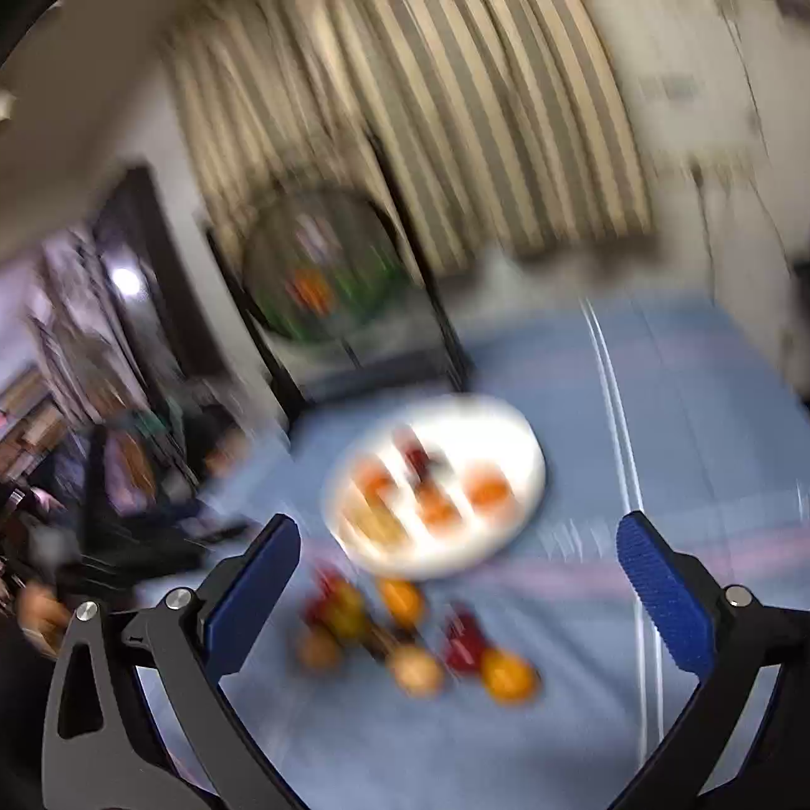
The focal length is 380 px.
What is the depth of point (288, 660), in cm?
29.6
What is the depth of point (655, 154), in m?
0.801
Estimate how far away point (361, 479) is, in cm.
45.4
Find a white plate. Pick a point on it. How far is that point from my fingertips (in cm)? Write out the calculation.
Where the fingertips would meet: pixel (463, 512), depth ≈ 12.9 cm
White plate: pixel (470, 431), depth ≈ 49.7 cm
Forward = object depth − fingertip depth = 49.7 − 12.9 = 36.8 cm
Right of the fingertips ≈ 1.2 cm
Down from the fingertips ≈ -0.5 cm
Straight-line distance = √(forward² + right² + down²) = √(36.8² + 1.2² + (-0.5)²) = 36.8 cm
